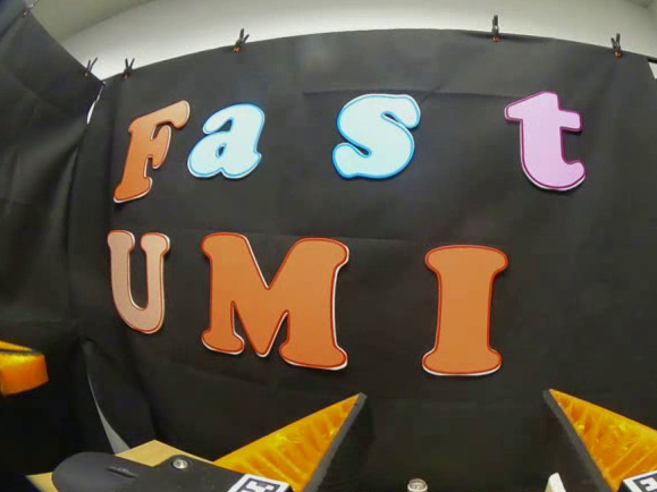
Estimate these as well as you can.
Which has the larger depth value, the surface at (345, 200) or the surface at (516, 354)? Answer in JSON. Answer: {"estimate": "surface at (345, 200)"}
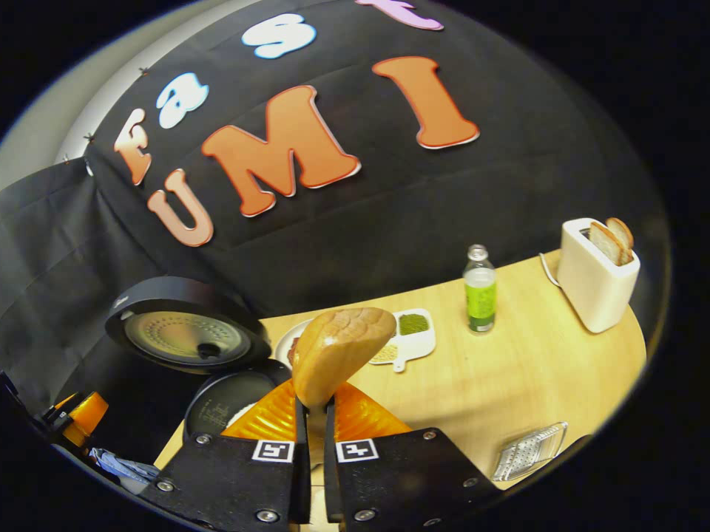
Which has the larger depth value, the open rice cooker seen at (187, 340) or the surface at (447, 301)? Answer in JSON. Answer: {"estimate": "surface at (447, 301)"}
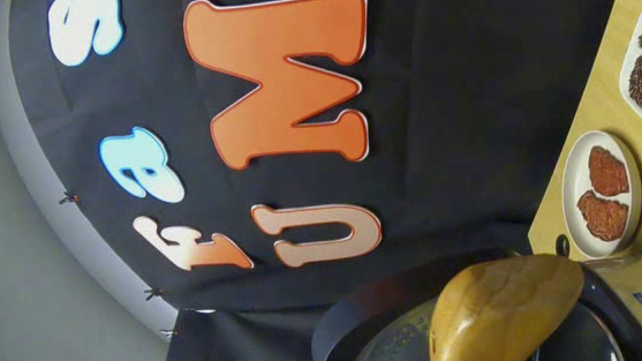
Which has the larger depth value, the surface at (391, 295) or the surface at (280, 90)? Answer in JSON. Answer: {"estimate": "surface at (280, 90)"}
